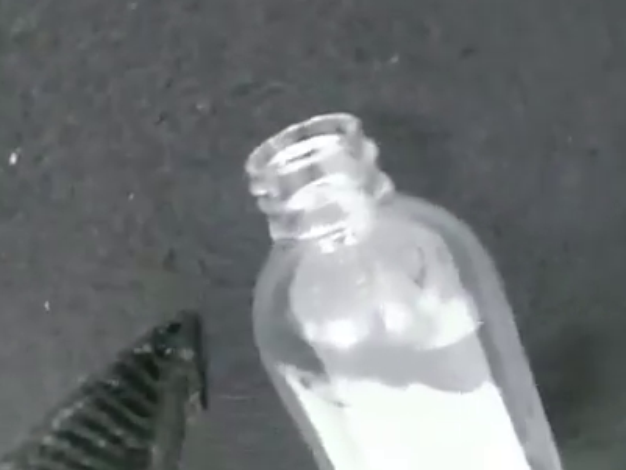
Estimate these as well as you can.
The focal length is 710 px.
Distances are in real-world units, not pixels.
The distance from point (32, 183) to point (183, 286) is 3.5 centimetres.
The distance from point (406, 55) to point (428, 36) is 0.5 centimetres.
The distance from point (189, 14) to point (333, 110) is 2.9 centimetres.
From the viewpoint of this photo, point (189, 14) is 11.8 centimetres away.
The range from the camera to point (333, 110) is 12.5 centimetres.
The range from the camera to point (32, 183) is 13.2 centimetres.
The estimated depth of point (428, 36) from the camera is 11.9 centimetres.
